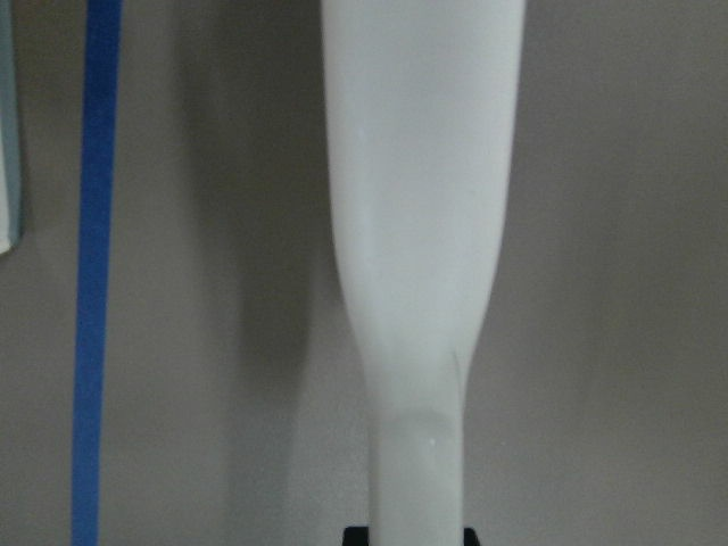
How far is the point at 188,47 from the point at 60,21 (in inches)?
1.49

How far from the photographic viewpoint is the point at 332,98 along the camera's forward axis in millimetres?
122

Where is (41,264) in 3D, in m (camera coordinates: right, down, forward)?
(-0.111, -0.002, 0.180)

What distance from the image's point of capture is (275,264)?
0.196 m

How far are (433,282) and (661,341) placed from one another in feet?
0.573

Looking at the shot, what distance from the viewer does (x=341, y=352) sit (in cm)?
21.2

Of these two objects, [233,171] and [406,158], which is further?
[233,171]

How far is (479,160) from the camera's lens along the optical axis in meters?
0.125

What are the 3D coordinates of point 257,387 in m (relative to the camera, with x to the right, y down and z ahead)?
(-0.043, 0.046, 0.209)

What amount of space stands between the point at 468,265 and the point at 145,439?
154mm

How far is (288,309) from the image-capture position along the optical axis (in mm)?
202

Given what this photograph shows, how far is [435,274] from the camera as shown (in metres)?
0.119

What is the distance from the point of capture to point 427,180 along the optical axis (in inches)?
4.60

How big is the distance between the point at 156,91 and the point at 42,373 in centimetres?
10.9

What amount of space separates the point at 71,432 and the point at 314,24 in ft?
0.570

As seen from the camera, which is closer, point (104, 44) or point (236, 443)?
point (104, 44)

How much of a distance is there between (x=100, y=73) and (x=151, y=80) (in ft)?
0.051

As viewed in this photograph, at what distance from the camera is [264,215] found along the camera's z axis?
0.190 meters

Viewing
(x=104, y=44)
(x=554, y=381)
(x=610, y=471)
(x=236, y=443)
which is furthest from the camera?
(x=610, y=471)

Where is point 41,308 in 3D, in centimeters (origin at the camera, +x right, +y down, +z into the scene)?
(-11.4, 1.3, 18.4)

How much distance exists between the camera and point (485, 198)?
0.127m

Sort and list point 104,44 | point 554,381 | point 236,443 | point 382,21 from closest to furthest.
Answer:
point 382,21
point 104,44
point 236,443
point 554,381

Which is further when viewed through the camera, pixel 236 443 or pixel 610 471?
pixel 610 471
